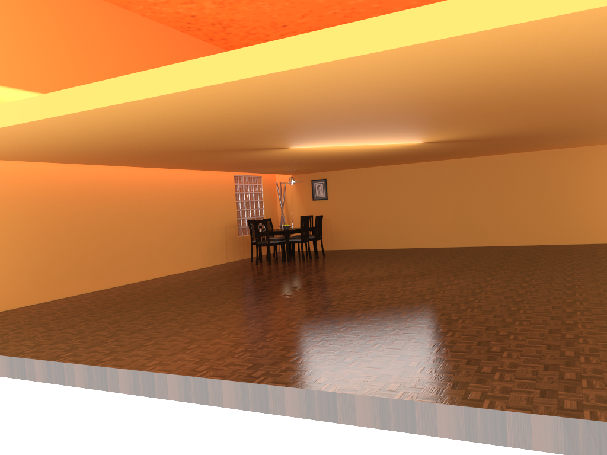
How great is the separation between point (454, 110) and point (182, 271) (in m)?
5.92

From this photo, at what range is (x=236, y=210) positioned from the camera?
10.5m

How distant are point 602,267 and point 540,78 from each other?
13.2 ft

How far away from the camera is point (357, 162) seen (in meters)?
9.30

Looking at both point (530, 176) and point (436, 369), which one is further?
point (530, 176)

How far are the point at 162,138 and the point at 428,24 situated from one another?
3.17 m

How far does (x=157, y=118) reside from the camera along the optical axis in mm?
3919

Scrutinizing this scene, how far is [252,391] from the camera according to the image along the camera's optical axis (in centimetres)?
301

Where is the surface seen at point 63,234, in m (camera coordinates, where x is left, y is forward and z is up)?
(3.16, 6.91, -0.10)

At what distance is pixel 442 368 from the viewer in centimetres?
305

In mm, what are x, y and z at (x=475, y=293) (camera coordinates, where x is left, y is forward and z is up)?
(-1736, 5300, -666)

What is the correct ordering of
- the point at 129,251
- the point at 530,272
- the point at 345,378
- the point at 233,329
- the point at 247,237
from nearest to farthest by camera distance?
the point at 345,378 < the point at 233,329 < the point at 530,272 < the point at 129,251 < the point at 247,237

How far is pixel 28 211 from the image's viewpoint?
6.49 meters

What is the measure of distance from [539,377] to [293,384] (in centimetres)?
132

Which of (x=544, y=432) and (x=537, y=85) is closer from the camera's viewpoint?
(x=544, y=432)

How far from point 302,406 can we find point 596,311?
2695 mm

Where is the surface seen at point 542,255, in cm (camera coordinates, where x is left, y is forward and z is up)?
(-366, 805, -43)

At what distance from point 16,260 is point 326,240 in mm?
6547

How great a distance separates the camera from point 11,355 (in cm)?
403

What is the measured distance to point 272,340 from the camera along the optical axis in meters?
3.96

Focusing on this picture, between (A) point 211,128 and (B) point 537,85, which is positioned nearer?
(B) point 537,85

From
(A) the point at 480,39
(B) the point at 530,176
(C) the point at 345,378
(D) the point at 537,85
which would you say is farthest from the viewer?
(B) the point at 530,176

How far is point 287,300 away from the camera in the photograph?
5.60m
